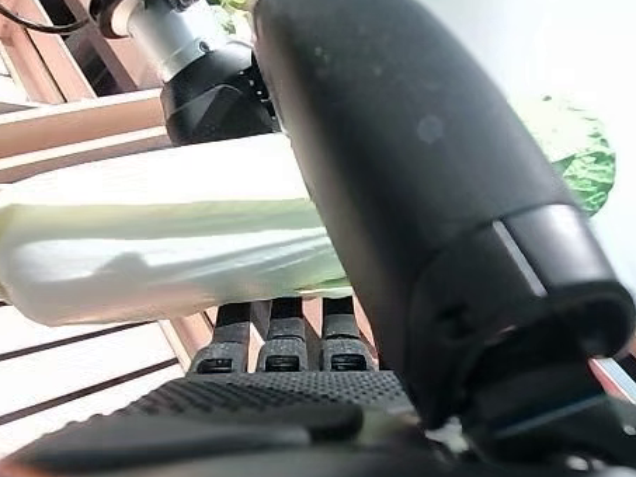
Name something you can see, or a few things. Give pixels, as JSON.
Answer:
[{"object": "cabbage", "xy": [146, 230]}]

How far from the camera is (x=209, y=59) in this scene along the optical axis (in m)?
0.240

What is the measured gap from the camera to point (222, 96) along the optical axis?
0.237 m

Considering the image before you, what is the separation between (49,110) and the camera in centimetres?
51.8

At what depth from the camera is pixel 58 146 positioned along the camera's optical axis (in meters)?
0.536

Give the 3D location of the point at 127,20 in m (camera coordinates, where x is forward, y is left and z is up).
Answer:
(0.228, 0.099, 0.114)

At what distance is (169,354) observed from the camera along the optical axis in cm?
54.8

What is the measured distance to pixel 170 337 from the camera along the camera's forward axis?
21.76 inches

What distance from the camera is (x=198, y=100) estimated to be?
23.5cm

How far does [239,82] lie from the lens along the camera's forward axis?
0.782ft
